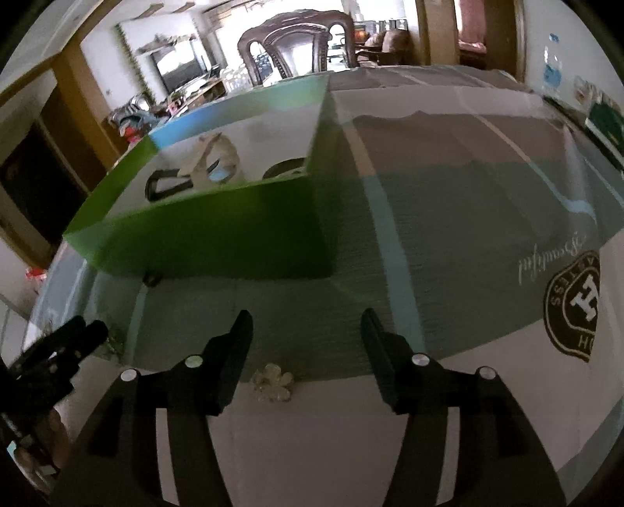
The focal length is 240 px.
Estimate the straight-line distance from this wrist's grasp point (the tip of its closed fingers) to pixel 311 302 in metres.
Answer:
0.015

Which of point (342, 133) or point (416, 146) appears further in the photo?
point (342, 133)

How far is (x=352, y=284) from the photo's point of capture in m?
0.143

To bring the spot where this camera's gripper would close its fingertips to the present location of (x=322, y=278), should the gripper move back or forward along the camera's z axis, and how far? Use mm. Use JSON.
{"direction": "forward", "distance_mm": 21}

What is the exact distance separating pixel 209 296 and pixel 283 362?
75 mm

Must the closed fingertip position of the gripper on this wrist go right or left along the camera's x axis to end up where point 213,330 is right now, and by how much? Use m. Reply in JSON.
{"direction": "left", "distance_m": 0.064}

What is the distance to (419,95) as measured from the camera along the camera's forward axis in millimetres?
264

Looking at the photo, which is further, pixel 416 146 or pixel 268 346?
pixel 416 146

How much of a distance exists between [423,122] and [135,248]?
329 mm

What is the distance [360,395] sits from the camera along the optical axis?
105 mm

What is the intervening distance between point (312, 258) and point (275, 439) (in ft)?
0.338

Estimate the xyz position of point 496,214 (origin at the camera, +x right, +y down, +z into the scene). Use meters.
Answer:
(0.148, -0.031, 0.145)

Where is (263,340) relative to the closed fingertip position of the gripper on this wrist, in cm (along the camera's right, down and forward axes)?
(-2.8, 1.5, 0.6)

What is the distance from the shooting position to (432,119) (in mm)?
244

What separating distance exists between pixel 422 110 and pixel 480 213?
0.643ft

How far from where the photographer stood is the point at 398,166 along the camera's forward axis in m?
0.199

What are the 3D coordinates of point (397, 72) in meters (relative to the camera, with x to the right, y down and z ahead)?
(0.205, -0.416, 0.408)

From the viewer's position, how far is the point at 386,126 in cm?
24.7

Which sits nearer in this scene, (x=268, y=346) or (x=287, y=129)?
(x=268, y=346)

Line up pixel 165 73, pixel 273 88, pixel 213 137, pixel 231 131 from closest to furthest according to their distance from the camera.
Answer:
pixel 213 137 → pixel 273 88 → pixel 231 131 → pixel 165 73

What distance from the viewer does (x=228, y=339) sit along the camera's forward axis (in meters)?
0.091

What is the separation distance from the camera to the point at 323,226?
0.114 m

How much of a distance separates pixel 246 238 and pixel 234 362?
0.207 feet

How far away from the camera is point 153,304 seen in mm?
170

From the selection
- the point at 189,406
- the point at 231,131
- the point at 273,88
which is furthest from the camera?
the point at 231,131

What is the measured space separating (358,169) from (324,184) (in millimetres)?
100

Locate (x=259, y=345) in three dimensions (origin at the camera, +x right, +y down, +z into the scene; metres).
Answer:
(-0.029, 0.054, 0.133)
